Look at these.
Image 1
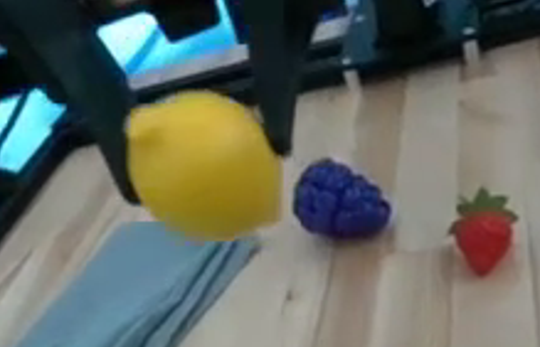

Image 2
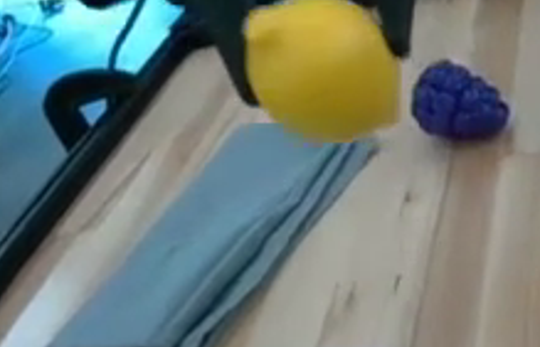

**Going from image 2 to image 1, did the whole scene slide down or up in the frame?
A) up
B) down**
B

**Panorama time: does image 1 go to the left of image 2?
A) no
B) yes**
A

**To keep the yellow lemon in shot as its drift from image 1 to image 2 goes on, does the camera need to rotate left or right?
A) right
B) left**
A

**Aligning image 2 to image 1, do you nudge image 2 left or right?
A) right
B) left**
B

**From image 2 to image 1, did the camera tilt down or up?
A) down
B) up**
B

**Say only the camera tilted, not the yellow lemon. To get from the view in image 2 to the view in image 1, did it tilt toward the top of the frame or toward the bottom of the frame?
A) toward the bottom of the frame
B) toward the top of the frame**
B

